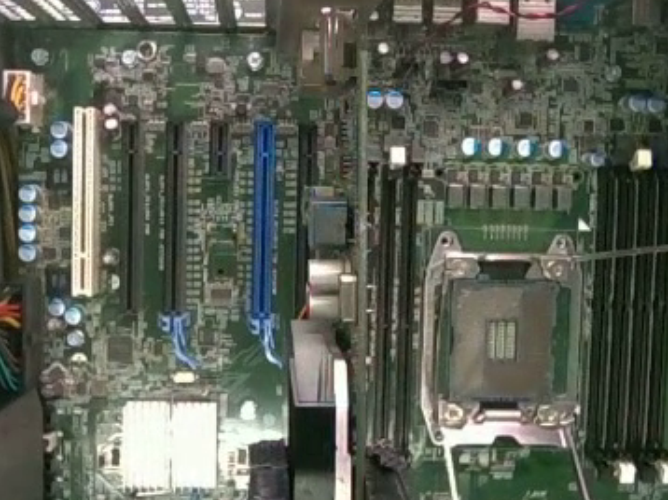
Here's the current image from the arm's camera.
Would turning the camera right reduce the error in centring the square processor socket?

yes

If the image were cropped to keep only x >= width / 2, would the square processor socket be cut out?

no

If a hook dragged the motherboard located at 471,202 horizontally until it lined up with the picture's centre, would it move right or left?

left

